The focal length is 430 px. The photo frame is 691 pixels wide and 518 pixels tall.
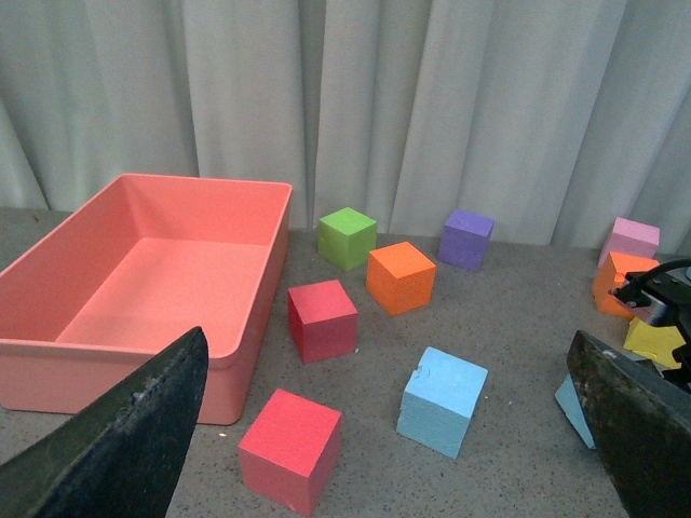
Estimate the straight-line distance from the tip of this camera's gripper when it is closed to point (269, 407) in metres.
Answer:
0.27

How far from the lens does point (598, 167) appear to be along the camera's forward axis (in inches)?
25.24

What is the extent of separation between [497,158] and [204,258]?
454 millimetres

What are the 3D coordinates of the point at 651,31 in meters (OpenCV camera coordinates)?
(0.389, -0.296, 0.541)

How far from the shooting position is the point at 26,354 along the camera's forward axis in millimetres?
338

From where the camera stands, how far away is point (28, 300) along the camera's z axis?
426 millimetres

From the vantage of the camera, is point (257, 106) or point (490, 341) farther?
point (257, 106)

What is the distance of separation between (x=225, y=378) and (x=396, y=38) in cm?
48.1

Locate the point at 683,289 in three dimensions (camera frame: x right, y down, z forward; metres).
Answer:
(0.273, 0.020, 0.344)

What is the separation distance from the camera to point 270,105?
1.985ft

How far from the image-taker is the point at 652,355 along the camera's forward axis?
49.7cm

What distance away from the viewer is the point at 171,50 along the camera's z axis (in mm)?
591

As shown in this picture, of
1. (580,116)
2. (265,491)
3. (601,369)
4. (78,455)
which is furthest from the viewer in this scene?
(580,116)

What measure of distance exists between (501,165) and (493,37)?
17.6 cm

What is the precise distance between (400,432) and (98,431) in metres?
0.36

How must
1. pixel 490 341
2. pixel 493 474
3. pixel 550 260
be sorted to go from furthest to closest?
1. pixel 550 260
2. pixel 490 341
3. pixel 493 474

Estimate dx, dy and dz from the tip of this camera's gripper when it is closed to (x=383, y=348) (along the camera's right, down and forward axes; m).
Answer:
(0.034, 0.075, 0.389)

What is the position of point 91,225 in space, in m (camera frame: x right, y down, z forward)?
(-0.313, -0.050, 0.528)

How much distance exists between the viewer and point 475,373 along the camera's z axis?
1.250 ft

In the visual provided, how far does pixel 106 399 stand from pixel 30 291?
44.9 cm

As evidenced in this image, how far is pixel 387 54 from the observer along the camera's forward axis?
0.58 metres

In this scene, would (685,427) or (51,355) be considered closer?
(685,427)

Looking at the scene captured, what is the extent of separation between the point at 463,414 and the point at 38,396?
1.203 ft

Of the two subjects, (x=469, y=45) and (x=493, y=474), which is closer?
(x=493, y=474)

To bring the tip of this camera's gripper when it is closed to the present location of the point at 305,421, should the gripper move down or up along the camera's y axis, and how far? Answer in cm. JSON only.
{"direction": "down", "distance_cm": 10.2}

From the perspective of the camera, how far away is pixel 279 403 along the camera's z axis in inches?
13.63

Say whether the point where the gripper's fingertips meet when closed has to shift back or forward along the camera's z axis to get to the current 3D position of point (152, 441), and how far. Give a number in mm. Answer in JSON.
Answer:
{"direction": "back", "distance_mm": 26}
